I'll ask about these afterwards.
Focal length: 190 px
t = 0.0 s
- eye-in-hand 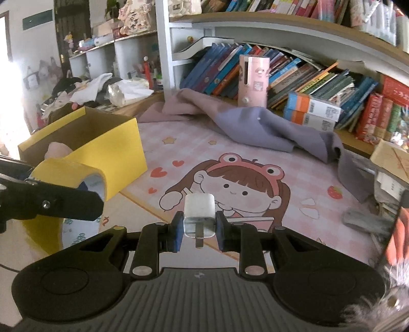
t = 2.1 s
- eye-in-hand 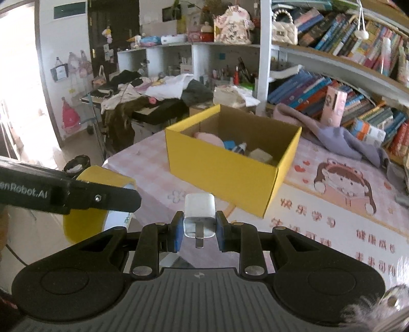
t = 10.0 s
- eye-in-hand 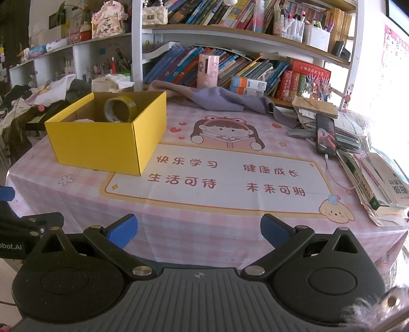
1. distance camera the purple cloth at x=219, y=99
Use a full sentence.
From the viewpoint of this photo, the purple cloth at x=219, y=99 is 26.4 inches away.
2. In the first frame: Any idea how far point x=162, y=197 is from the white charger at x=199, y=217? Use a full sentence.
The distance of point x=162, y=197 from the white charger at x=199, y=217 is about 8.7 inches.
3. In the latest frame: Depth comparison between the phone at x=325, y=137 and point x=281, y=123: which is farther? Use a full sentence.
Looking at the phone at x=325, y=137 and point x=281, y=123, the one further back is point x=281, y=123.
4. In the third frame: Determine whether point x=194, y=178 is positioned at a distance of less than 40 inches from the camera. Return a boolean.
True
